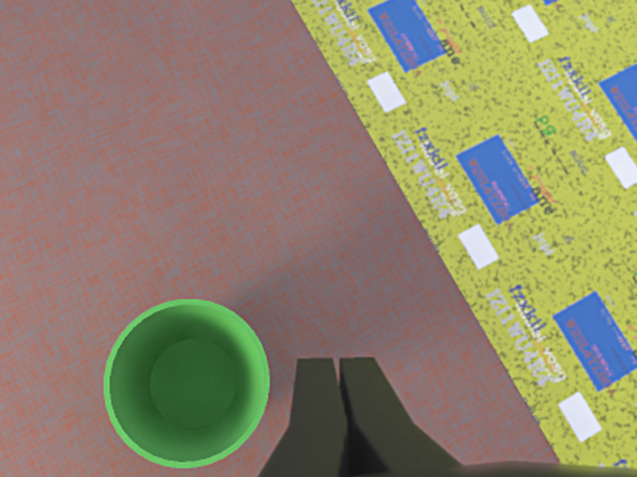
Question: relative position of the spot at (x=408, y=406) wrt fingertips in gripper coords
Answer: 7.5 cm right / 13.9 cm down / 30.8 cm forward.

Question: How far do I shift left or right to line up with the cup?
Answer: 6.9 cm left.

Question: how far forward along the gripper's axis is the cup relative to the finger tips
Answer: 30.0 cm.

